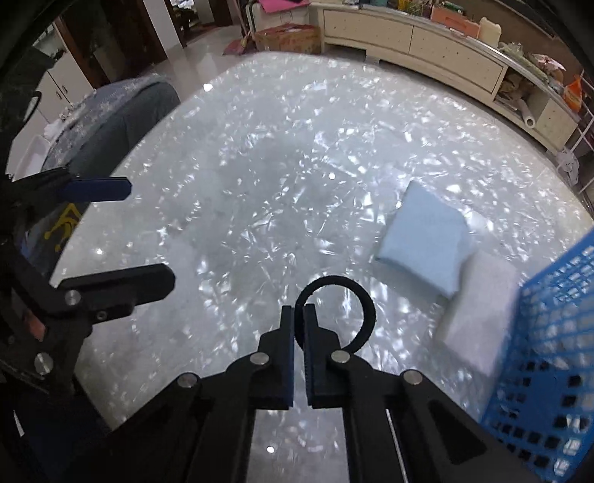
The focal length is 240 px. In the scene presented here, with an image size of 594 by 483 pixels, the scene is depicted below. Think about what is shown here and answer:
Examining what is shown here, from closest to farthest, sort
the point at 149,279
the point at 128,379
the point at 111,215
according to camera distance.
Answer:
1. the point at 149,279
2. the point at 128,379
3. the point at 111,215

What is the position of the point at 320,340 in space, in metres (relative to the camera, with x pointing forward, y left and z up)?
(0.089, -0.010, -0.040)

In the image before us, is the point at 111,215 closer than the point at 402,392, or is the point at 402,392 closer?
the point at 402,392

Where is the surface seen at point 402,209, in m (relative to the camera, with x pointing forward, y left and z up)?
(0.174, -0.085, 0.026)

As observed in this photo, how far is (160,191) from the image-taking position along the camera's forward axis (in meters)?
0.218

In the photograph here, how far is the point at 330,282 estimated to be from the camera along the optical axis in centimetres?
12.3

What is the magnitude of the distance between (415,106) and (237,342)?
333mm

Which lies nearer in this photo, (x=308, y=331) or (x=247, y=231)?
(x=308, y=331)

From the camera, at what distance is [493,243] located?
160mm

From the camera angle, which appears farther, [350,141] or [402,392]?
[350,141]

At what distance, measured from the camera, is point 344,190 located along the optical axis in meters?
0.193

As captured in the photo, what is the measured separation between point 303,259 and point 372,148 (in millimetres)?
134

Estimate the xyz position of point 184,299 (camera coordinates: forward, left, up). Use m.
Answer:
(0.169, 0.090, -0.046)

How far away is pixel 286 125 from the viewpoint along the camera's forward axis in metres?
0.236

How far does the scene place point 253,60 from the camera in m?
0.330

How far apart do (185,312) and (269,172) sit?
5.61 inches

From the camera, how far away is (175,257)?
184 millimetres

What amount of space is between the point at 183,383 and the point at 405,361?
0.461 feet

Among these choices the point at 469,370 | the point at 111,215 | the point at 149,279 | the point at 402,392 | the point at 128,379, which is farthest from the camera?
the point at 111,215

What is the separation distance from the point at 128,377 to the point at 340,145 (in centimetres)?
30.1

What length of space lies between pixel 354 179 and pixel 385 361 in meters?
0.150

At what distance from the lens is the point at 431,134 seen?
0.217 metres

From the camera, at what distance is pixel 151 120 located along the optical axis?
447 mm
